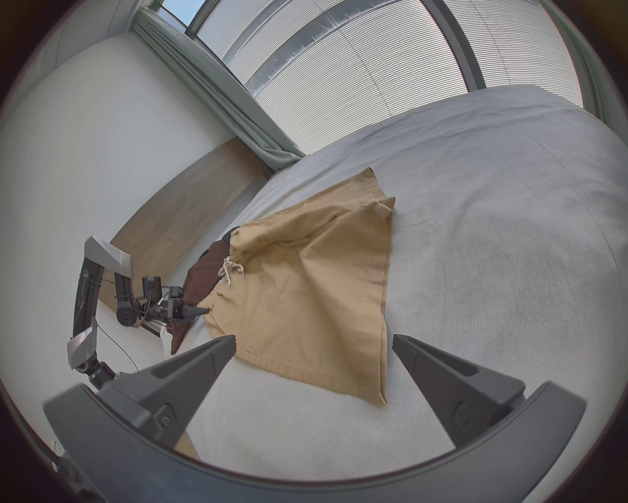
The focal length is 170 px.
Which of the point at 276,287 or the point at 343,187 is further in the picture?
the point at 343,187

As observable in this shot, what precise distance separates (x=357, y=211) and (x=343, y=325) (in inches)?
5.51

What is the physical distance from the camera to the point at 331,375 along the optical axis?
148 mm

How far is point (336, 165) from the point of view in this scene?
0.589 m

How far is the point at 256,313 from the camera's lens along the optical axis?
275 mm

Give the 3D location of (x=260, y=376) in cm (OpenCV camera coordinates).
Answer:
(-7.1, 16.8, 19.2)

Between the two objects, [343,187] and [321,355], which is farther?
[343,187]

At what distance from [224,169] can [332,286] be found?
50.85 inches

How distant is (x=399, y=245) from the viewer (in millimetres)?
203

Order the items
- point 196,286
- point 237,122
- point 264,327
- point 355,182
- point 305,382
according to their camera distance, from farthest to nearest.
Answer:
point 237,122, point 196,286, point 355,182, point 264,327, point 305,382

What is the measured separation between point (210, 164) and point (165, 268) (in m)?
0.755

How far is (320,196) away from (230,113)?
120.5 centimetres

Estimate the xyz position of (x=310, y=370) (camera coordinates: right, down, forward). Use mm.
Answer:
(-3, 130, 164)

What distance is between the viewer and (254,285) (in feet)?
1.119

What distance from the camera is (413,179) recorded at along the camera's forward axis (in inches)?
10.65

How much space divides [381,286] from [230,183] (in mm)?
1272

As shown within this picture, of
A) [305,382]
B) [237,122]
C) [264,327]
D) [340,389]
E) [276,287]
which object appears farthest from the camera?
[237,122]

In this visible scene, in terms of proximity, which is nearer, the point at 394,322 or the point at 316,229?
the point at 394,322

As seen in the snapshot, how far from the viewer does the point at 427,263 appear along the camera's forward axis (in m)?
0.163

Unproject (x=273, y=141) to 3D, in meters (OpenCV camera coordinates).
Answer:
(-0.303, -0.838, 1.135)

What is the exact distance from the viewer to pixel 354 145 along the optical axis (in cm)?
66.3

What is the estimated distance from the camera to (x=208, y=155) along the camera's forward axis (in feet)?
3.273

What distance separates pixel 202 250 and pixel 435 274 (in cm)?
114.8
